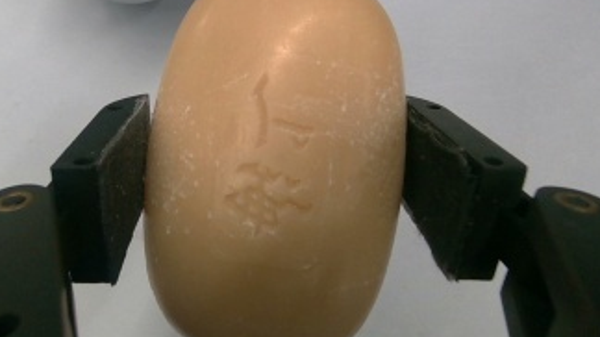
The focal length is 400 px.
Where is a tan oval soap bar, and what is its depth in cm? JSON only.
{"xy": [278, 137], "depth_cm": 7.7}
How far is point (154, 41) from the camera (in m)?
0.221
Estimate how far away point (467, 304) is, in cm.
19.1
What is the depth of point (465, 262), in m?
0.077
